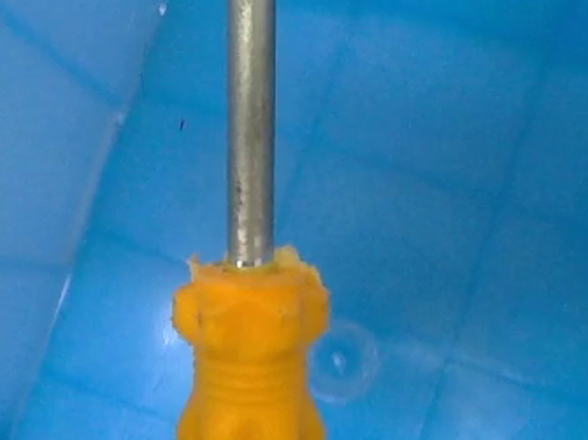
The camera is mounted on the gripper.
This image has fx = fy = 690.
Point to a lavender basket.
Not in this picture
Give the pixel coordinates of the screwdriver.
(248, 398)
